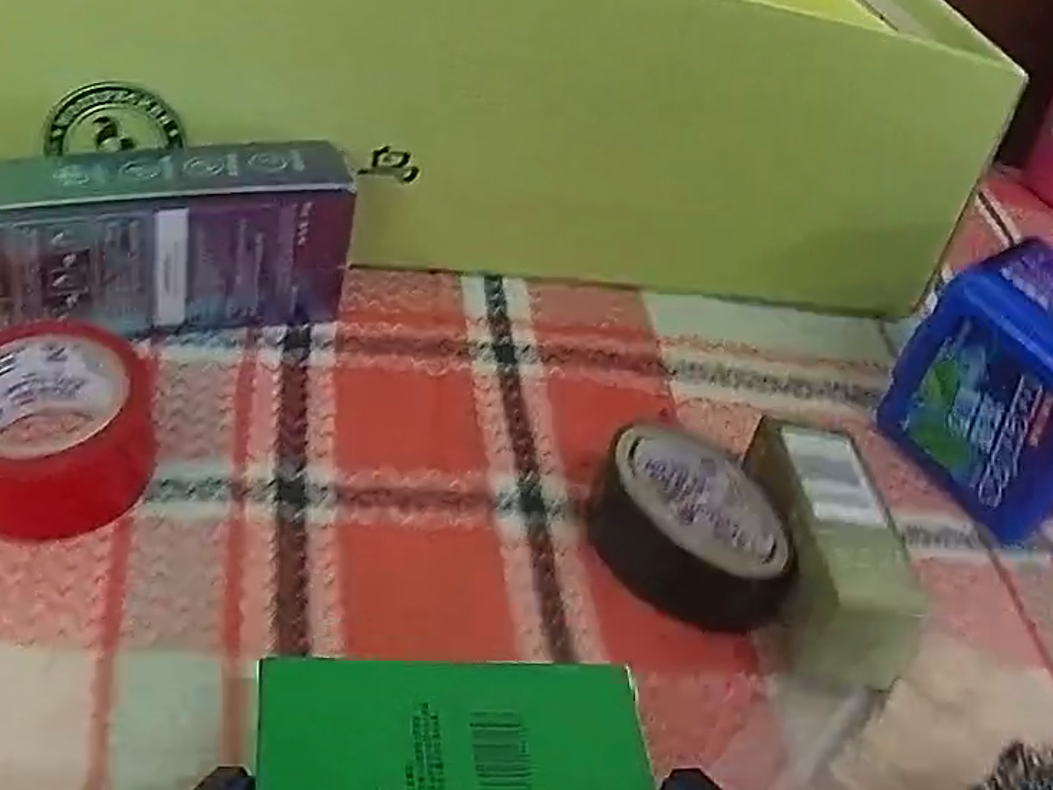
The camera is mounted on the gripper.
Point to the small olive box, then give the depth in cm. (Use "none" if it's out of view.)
(851, 550), 20 cm
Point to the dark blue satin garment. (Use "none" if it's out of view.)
none
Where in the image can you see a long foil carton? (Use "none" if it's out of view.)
(43, 256)
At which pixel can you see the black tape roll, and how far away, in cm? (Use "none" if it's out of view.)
(697, 529), 21 cm
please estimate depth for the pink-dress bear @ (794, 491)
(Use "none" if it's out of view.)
none
